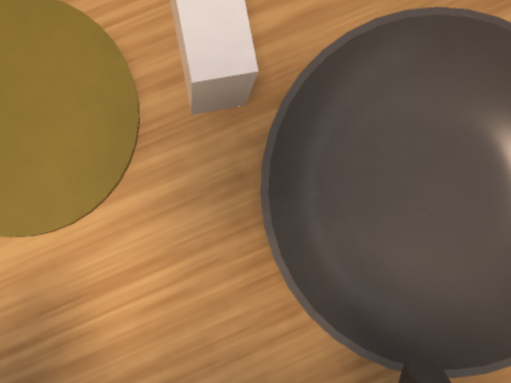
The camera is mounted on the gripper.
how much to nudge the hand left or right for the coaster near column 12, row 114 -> Left: 74 mm
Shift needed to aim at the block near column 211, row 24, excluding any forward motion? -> Right: 9 mm / up: 63 mm
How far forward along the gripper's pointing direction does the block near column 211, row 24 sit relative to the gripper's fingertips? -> 99 mm
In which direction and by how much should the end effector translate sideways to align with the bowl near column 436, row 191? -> Right: 106 mm
